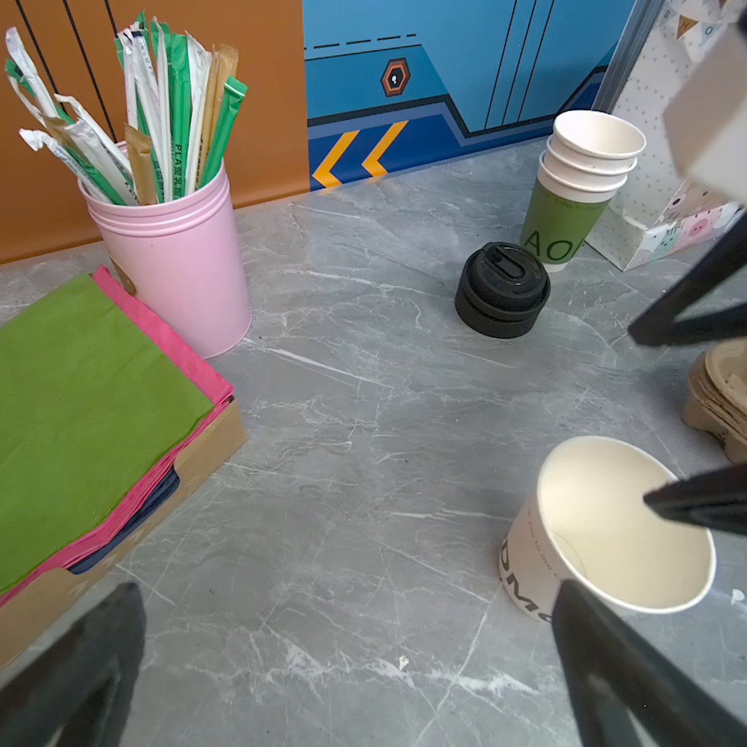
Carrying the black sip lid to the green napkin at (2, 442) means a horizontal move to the left in the frame.
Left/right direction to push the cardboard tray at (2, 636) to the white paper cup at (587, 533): right.
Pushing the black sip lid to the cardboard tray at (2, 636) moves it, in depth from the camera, closer
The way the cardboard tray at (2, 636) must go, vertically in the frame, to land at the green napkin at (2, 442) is up.
